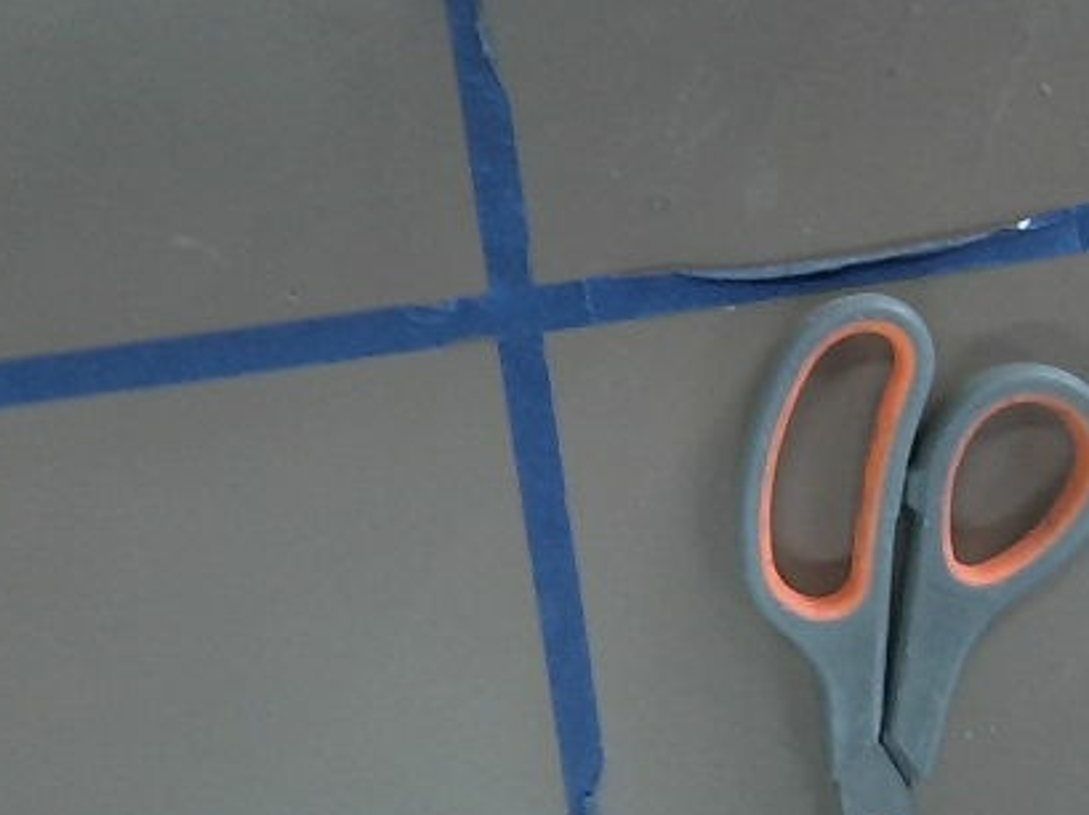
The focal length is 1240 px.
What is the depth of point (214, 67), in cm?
24.9
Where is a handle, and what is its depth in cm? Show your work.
Position in the image: (840, 627)
Edges: (743, 511), (895, 534)
Span in the image = √((895 − 743)² + (534 − 511)²) = 154 px
Physical span ≈ 3.3 cm
Depth = focal length × physical span ÷ span in the image = 1240 × 3.3 ÷ 154 = 26.6 cm
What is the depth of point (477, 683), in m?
0.275
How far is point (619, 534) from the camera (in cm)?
27.0
